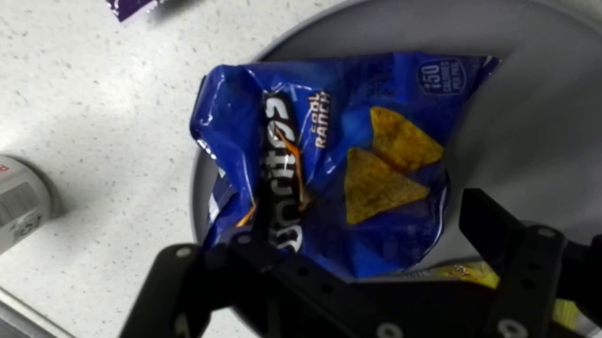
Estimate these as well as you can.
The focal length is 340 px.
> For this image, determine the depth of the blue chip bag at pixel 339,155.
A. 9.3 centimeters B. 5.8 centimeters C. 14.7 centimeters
C. 14.7 centimeters
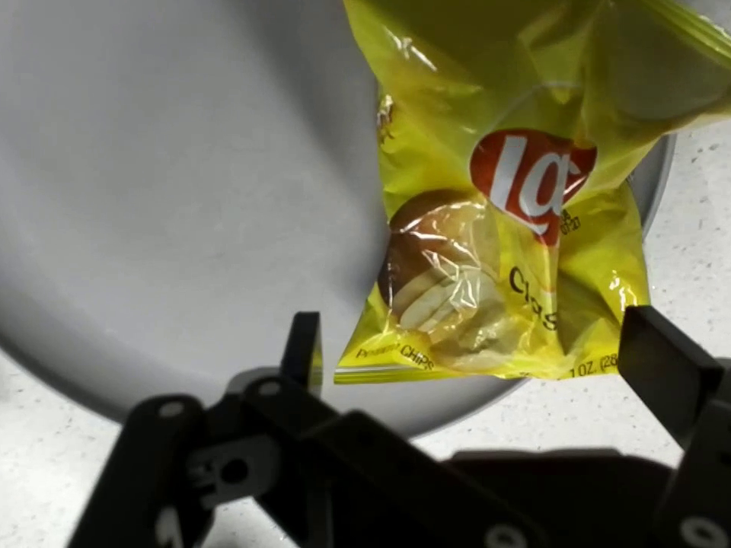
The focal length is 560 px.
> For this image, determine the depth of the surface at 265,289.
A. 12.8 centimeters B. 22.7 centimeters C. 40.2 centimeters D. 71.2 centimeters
B. 22.7 centimeters
